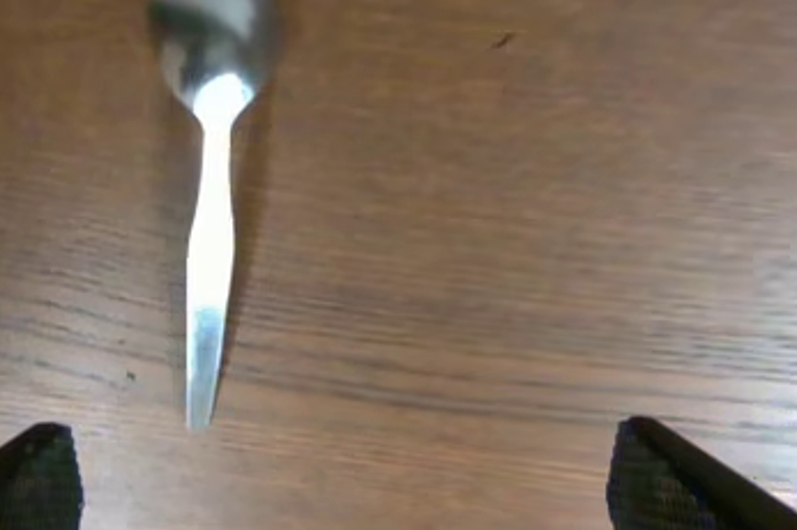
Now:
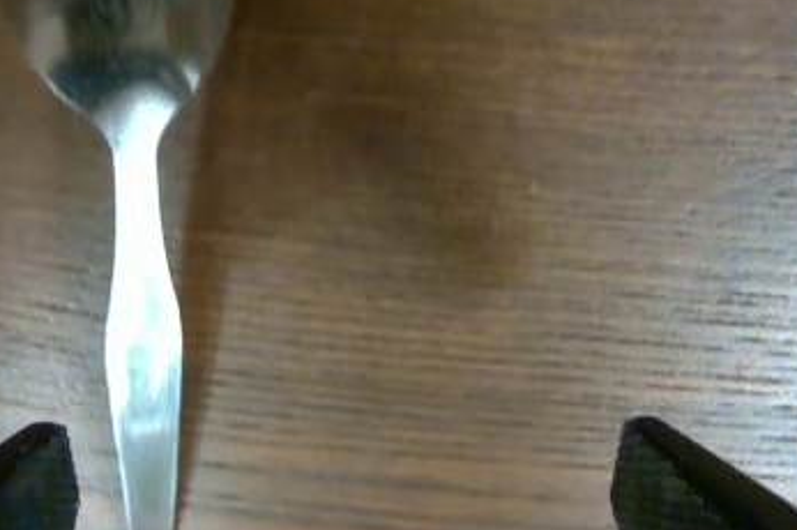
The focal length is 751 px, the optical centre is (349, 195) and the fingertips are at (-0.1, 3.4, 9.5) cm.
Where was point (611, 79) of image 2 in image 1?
[490, 104]
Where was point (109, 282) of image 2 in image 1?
[192, 216]
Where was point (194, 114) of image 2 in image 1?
[250, 113]
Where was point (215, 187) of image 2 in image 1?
[258, 158]
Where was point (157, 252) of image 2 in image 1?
[225, 196]
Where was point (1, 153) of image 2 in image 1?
[128, 134]
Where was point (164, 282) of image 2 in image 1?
[228, 218]
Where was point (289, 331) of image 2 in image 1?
[296, 253]
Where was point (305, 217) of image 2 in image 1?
[309, 179]
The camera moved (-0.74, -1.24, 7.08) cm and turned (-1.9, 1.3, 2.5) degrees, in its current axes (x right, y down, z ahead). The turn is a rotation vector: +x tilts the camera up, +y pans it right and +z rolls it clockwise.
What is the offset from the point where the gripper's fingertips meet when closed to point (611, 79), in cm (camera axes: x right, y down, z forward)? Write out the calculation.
Match in image 1: (490, 104)
Lens distortion: small
Without the rotation = (490, 104) rotated by (1.9, -1.3, -2.5) degrees = (468, 73)
Shift in x = 468 − 611 = -143 px
Pixels from centre = 468 − 349 = 119 px
Depth = (focal length × move right − pixels from centre × move ahead) / shift = (751 × (-0.74) − 119 × 7.08) / (-143) = (-555.74 − 842.52) / (-143) = -1398.26 / (-143) = 9.8 cm
Right of the camera = (x − centre x) × depth / focal length = (611 − 349) × 9.8 / 751 = 3.4 cm
Down from the camera = (y − centre y) × depth / focal length = (79 − 195) × 9.8 / 751 = -1.5 cm
Offset = (right, down, depth) − fingertips = (3.4, -1.5, 9.8) − (-0.1, 3.4, 9.5) = (3.5, -4.9, 0.3) cm
Would closing now pinch that exact spot? no
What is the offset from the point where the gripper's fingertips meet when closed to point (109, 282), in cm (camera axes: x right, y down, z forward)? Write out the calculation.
Match in image 1: (192, 216)
Lens distortion: small
Without the rotation = (192, 216) rotated by (1.9, -1.3, -2.5) degrees = (175, 198)
Shift in y = 198 − 282 = -84 px
Pixels from centre = 198 − 195 = 3 px
Depth = (focal length × move down − pixels from centre × move ahead) / shift = (751 × (-1.24) − 3 × 7.08) / (-84) = (-931.24 − 21.24) / (-84) = -952.48 / (-84) = 11.3 cm
Right of the camera = (x − centre x) × depth / focal length = (109 − 349) × 11.3 / 751 = -3.6 cm
Down from the camera = (y − centre y) × depth / focal length = (282 − 195) × 11.3 / 751 = 1.3 cm
Offset = (right, down, depth) − fingertips = (-3.6, 1.3, 11.3) − (-0.1, 3.4, 9.5) = (-3.5, -2.1, 1.8) cm
Would closing now pinch that exact spot? no
